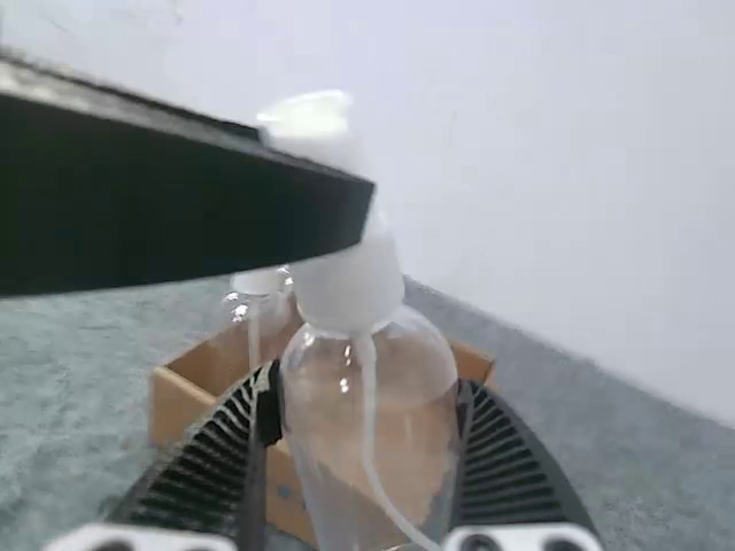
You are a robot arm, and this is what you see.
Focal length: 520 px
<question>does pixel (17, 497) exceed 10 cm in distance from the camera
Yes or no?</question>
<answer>Yes</answer>
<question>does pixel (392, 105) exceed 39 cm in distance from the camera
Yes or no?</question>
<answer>Yes</answer>
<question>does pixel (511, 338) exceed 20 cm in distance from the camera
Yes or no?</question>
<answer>Yes</answer>
